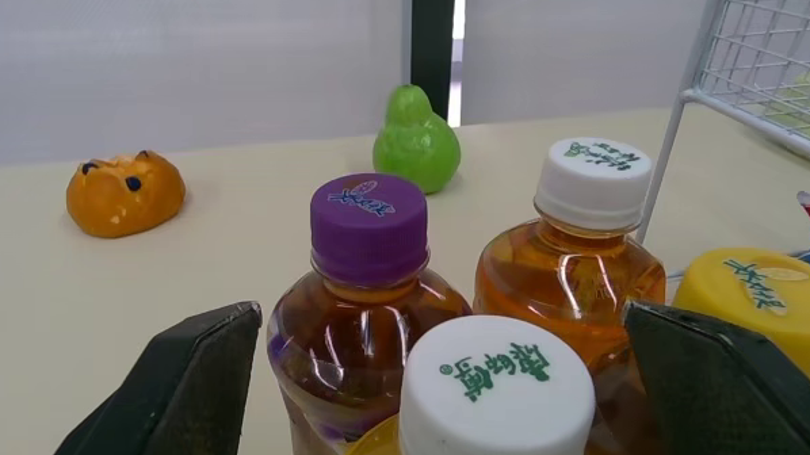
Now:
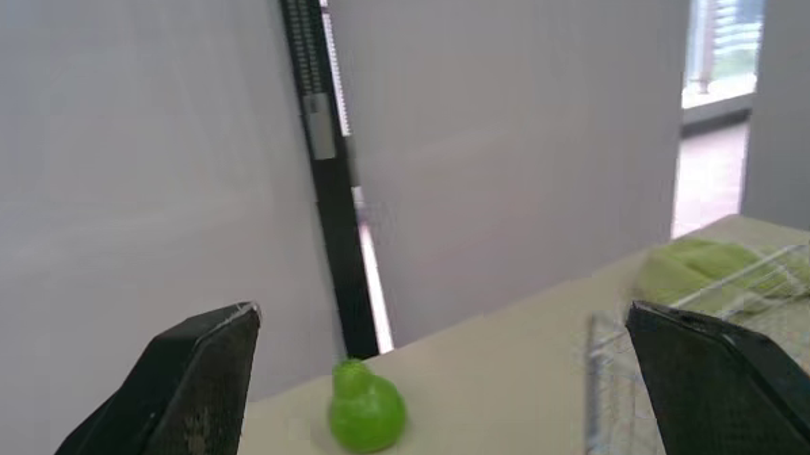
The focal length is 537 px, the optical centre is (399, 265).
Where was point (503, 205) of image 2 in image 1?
[623, 12]
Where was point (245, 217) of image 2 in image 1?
out of view
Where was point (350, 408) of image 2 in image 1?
[399, 135]
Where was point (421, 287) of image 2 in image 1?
[506, 88]
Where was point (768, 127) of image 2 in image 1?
out of view
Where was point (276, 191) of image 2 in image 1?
out of view
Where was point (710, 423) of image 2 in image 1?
on the gripper
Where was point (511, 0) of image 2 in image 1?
out of view
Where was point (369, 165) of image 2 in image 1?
out of view
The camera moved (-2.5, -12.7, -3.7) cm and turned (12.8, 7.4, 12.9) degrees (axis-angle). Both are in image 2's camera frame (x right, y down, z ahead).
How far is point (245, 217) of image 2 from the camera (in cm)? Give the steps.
In image 1: out of view, so can't triangulate
Estimated depth ≈ 67.0 cm
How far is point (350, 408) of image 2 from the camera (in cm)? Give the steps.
In image 1: (399, 135)
Lens distortion: small
Without the rotation = (399, 135) rotated by (-12.8, -7.4, -12.9) degrees = (315, 267)
Shift in y = 267 − 408 = -141 px
Pixels from centre = 267 − 265 = 2 px
Depth = (focal length × move down − pixels from centre × move ahead) / shift = (537 × (-12.7) − 2 × (-3.7)) / (-141) = (-6819.9 − (-7.4)) / (-141) = -6812.5 / (-141) = 48.3 cm
